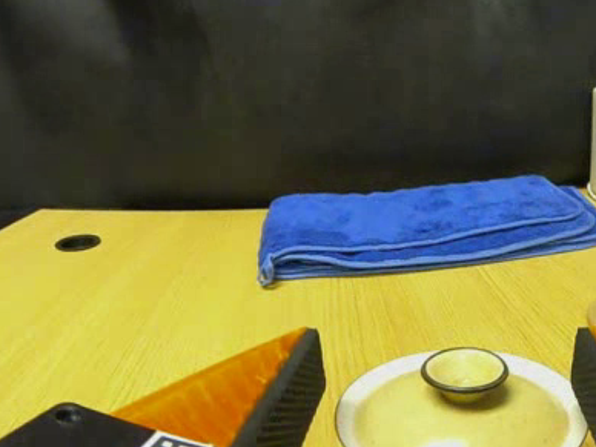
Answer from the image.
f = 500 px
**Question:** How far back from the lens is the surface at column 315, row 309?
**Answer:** 14.4 in

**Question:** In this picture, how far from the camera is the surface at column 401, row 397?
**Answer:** 5.9 in

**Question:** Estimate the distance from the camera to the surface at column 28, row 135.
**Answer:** 24.0 in

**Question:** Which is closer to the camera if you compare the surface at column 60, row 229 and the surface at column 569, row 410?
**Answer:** The surface at column 569, row 410

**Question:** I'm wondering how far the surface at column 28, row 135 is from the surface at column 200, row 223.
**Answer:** 11.5 in

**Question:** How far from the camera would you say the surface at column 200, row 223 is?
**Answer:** 23.4 in

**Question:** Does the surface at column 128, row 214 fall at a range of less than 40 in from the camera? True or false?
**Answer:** True

